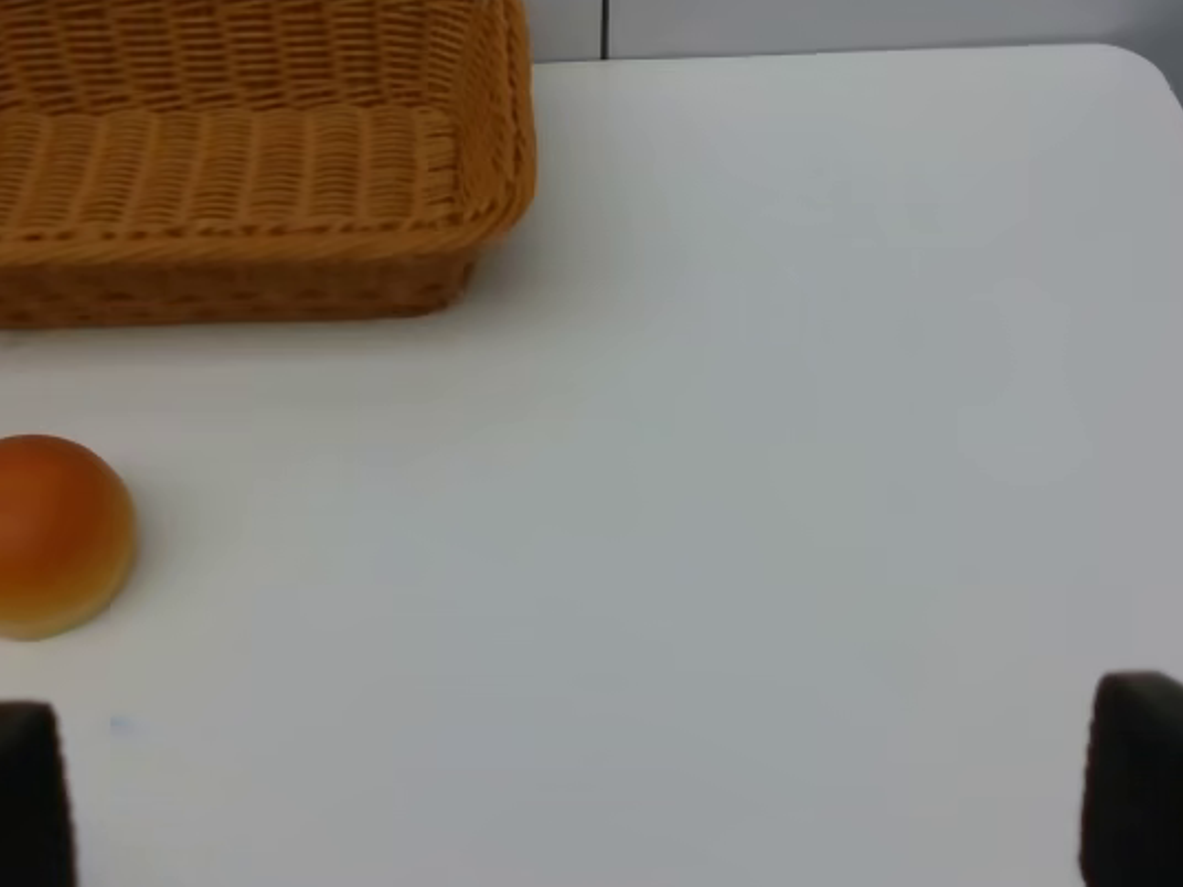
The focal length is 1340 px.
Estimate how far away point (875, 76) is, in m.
0.669
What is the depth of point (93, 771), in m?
0.420
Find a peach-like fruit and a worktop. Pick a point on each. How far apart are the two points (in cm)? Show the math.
Peach-like fruit: at (29, 532), depth ≈ 42.5 cm
Worktop: at (822, 433), depth ≈ 51.0 cm
Offset across the image ≈ 26.9 cm
Depth offset = 51.0 − 42.5 = 8.5 cm
Straight-line distance = √(offset across the image² + depth offset²) = √(26.9² + 8.5²) = 28.2 cm
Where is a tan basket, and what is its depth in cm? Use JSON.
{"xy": [184, 144], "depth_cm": 63.1}
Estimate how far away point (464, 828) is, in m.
0.405
